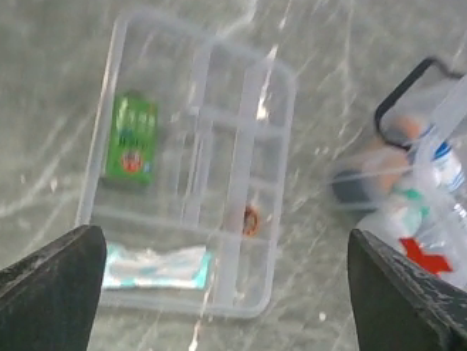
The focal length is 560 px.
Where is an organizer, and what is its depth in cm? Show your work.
Location: (224, 97)
Edges: (166, 310), (203, 32)
Size in pixels = √((203 - 166)² + (310 - 32)²) = 280 px
Real size ≈ 21.9 cm
Depth = focal length × real size / size in pixels = 560 × 21.9 / 280 = 43.8 cm
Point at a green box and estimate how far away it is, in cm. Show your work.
Location: (132, 132)
Edges: (127, 180), (140, 94)
Size in pixels = √((140 - 127)² + (180 - 94)²) = 87 px
Real size ≈ 6.0 cm
Depth = focal length × real size / size in pixels = 560 × 6.0 / 87 = 38.6 cm
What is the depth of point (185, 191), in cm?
42.3
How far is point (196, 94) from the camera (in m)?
0.44
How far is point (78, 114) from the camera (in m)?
0.38
